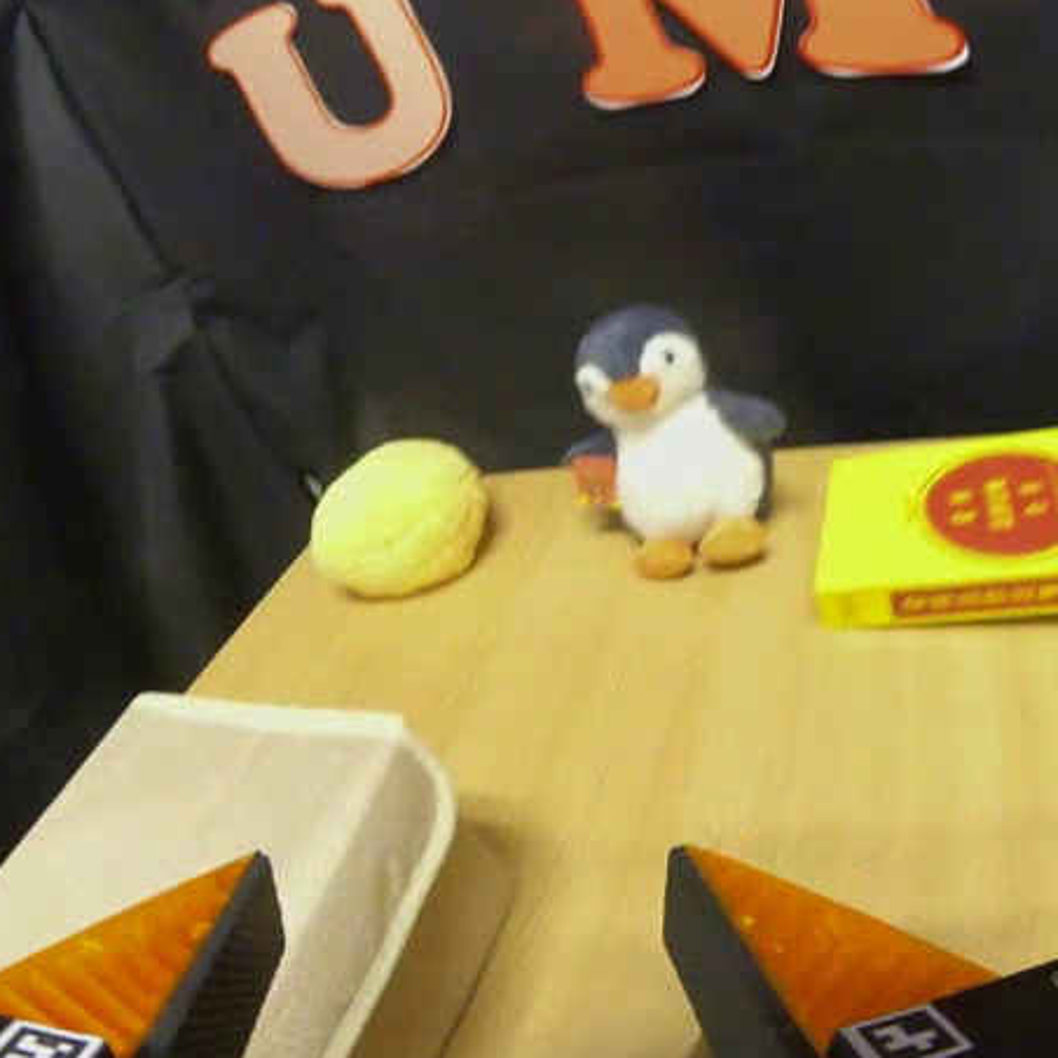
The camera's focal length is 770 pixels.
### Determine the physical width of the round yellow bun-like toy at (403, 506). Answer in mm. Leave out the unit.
153

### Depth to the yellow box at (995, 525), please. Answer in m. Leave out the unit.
0.431

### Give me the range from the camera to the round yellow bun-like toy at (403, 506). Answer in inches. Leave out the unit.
25.9

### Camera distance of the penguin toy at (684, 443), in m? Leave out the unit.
0.572

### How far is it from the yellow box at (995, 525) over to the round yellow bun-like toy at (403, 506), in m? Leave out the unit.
0.471

